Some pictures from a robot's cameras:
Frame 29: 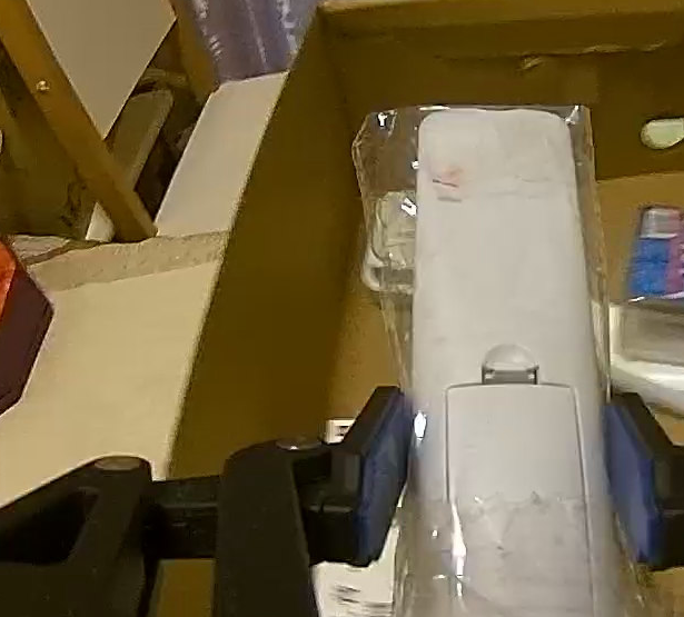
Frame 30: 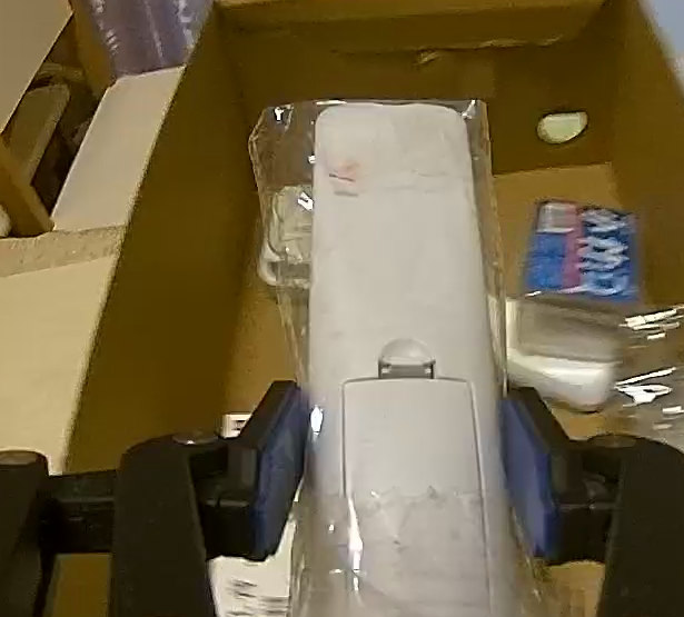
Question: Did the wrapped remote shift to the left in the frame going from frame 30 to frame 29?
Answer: no

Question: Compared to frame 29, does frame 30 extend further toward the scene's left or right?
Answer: right

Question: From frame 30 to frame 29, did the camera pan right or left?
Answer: left

